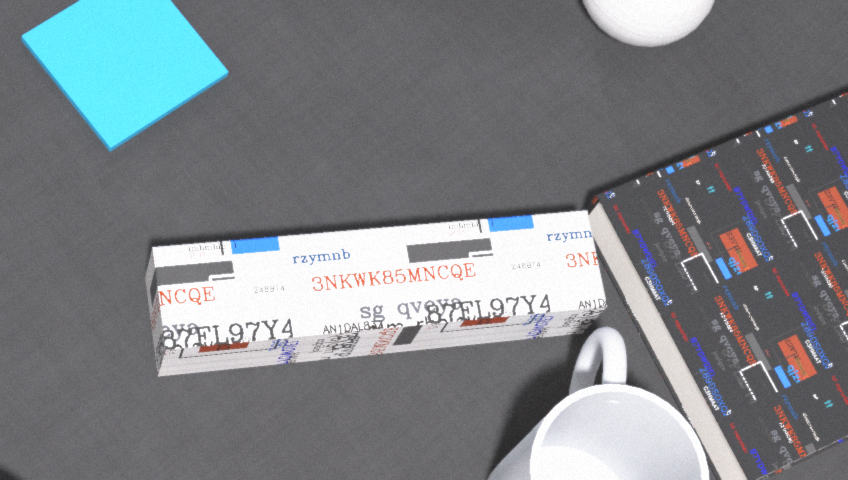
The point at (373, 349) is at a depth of 0.878 m.
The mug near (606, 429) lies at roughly 0.853 m from the camera.
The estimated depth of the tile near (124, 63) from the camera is 0.906 m.
